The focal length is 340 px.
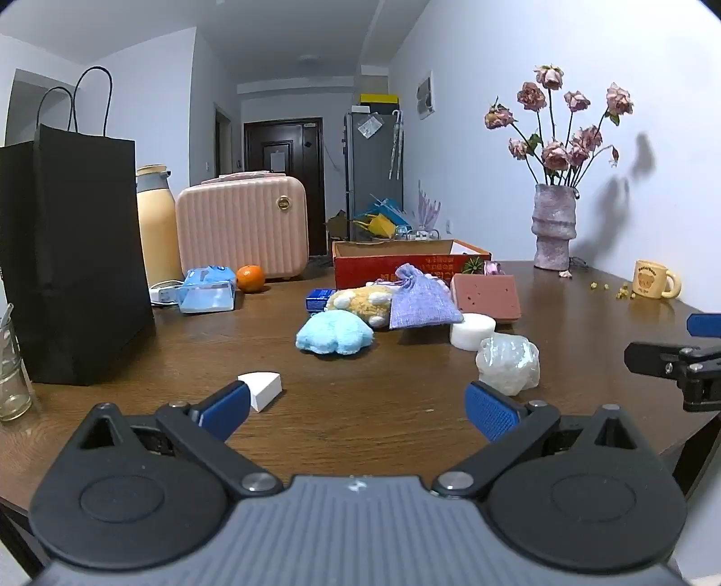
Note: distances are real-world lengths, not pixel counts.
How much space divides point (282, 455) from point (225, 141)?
4450mm

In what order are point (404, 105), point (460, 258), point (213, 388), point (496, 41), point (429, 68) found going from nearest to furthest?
point (213, 388), point (460, 258), point (496, 41), point (429, 68), point (404, 105)

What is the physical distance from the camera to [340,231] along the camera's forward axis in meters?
4.522

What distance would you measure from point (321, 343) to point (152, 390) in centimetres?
20.9

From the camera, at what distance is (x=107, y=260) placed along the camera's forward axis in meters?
0.388

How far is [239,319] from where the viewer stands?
1.742 feet

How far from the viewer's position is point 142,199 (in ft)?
2.170

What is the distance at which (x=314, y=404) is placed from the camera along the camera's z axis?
0.311m

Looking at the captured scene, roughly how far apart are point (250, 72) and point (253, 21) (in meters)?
1.489

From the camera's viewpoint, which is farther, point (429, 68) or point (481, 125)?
point (429, 68)

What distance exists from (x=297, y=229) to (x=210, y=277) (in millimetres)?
233

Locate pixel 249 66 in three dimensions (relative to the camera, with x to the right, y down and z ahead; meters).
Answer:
(-1.373, -2.950, 3.319)

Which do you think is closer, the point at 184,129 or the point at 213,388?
the point at 213,388

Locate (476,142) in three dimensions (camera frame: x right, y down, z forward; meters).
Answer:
(0.647, -0.868, 1.625)

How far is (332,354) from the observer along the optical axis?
410 millimetres

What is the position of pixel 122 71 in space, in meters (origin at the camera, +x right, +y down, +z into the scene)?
(-2.231, -2.162, 2.016)

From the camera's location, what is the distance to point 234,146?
4020 millimetres

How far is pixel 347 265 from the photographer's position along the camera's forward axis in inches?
25.25

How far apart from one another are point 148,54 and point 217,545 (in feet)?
11.849

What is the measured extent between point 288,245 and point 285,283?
0.084 meters

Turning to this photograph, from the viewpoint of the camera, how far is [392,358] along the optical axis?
397 millimetres

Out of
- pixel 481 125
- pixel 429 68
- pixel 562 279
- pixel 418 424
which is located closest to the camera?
pixel 418 424

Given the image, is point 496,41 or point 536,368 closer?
point 536,368
